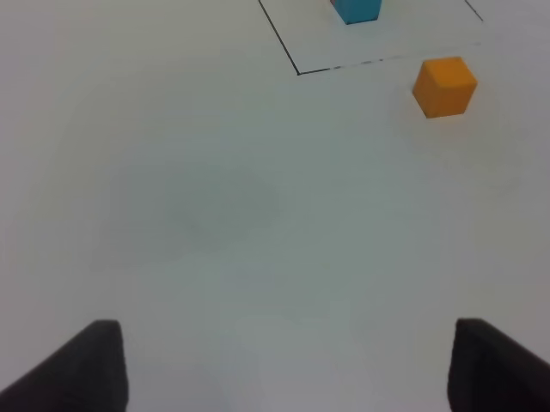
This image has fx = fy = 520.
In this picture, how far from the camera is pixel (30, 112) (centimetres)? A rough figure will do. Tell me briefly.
About 48 cm.

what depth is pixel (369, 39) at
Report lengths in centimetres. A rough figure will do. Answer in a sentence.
It's roughly 58 cm from the lens.

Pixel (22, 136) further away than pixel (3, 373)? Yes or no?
yes

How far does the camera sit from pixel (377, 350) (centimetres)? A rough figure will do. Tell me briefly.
Somewhere near 36 cm.

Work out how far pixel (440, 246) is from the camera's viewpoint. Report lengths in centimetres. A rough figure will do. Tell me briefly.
42 cm.

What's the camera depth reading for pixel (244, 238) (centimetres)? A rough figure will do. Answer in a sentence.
I'd say 41 cm.

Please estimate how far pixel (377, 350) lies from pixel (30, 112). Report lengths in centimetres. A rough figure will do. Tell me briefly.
Approximately 37 cm.

